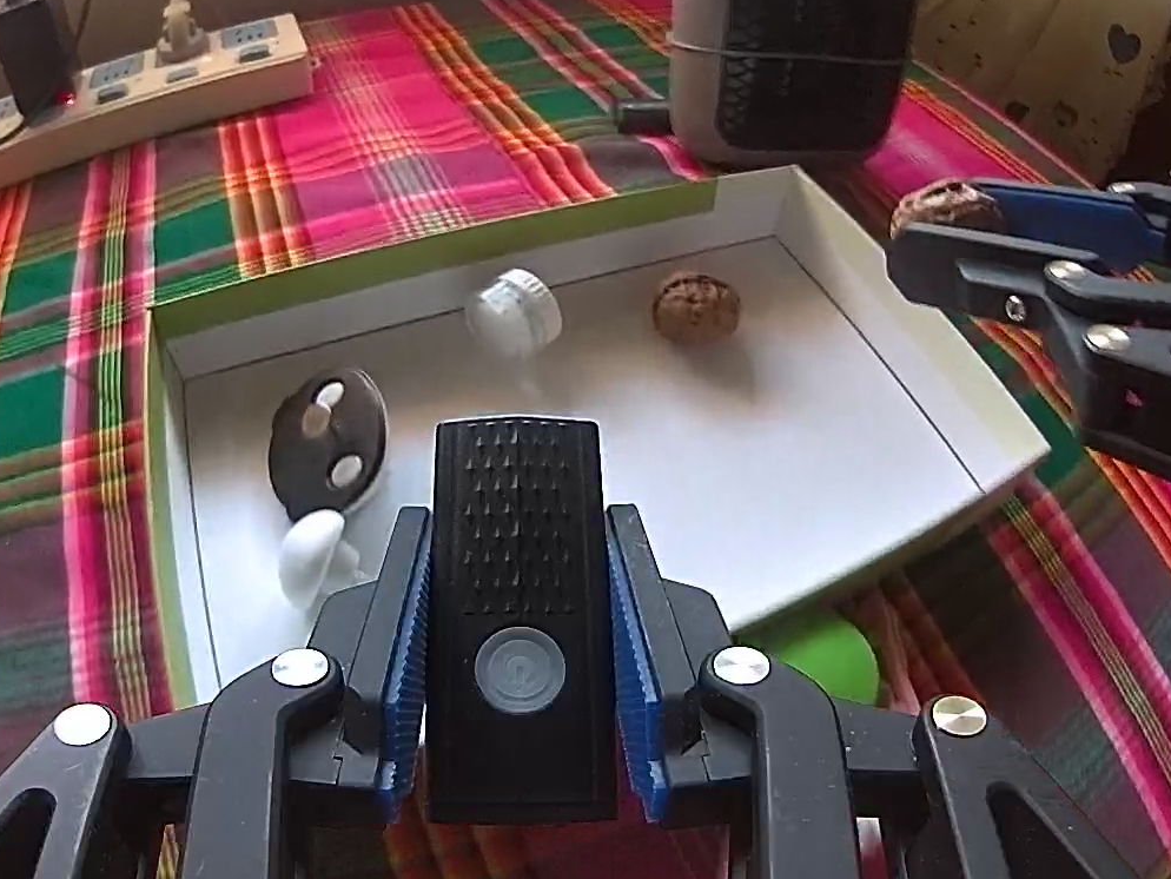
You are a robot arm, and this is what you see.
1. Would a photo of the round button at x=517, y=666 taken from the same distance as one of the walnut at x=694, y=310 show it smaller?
yes
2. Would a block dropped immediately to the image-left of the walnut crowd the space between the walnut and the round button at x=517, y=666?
yes
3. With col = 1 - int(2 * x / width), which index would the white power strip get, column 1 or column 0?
column 1
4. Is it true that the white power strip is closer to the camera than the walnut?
no
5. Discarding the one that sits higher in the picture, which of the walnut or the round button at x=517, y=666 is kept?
the round button
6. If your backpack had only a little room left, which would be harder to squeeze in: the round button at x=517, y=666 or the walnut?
the walnut
